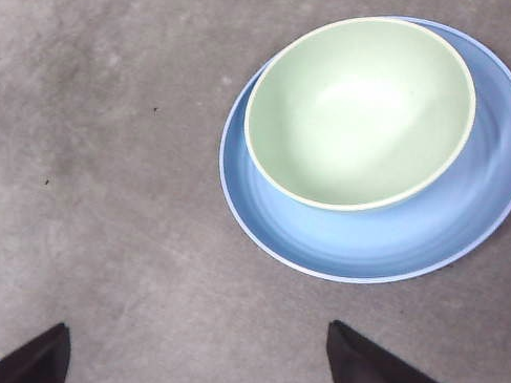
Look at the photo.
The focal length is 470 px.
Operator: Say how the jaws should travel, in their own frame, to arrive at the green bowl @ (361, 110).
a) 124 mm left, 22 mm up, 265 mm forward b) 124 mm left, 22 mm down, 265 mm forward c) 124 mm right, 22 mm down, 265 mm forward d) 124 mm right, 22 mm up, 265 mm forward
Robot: d) 124 mm right, 22 mm up, 265 mm forward
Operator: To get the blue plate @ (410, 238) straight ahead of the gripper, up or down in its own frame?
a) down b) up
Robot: a) down
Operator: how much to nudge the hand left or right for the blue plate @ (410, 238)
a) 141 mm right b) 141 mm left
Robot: a) 141 mm right
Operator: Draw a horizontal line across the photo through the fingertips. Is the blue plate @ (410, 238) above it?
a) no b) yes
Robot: b) yes
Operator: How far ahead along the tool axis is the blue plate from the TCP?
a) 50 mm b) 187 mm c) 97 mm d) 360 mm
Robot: b) 187 mm
